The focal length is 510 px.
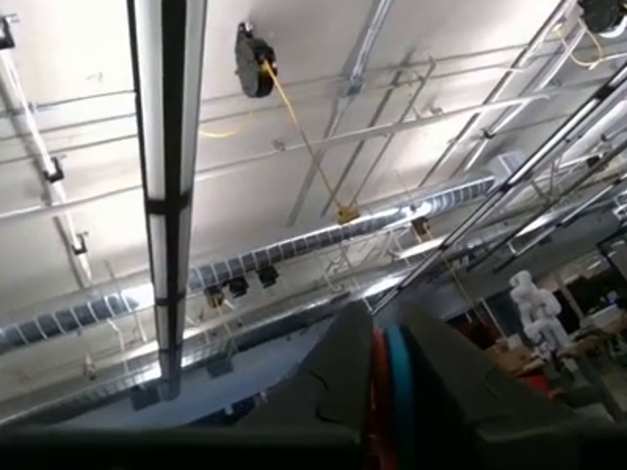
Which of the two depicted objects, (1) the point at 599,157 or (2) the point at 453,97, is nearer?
(2) the point at 453,97

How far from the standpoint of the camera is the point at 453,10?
3152 millimetres

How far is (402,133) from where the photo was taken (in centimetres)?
413.6

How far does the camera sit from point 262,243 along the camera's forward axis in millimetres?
4455

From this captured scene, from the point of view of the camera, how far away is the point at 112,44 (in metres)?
2.33

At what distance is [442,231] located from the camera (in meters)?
5.29

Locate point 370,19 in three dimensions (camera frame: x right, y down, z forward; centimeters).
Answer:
(32.8, -123.3, 288.7)

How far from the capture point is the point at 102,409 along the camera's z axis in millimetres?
4634

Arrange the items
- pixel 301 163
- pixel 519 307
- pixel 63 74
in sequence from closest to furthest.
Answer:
pixel 63 74 → pixel 519 307 → pixel 301 163

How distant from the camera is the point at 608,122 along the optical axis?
16.048 ft

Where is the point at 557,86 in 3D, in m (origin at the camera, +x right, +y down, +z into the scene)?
(2.180, -1.325, 4.461)

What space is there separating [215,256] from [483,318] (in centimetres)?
272.7

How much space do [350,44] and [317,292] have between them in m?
2.74

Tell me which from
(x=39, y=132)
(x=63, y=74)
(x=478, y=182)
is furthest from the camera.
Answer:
(x=478, y=182)

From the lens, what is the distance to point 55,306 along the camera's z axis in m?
3.64

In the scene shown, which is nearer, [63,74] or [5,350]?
[63,74]

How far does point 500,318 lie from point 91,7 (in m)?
4.42

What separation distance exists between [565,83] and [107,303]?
427.0cm

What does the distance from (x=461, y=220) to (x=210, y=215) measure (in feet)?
8.85

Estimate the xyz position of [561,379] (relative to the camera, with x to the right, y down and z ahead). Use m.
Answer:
(1.695, 0.989, 3.398)

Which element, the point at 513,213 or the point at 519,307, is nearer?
the point at 519,307

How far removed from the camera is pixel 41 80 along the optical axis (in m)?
2.32

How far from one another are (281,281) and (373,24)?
2.81 meters
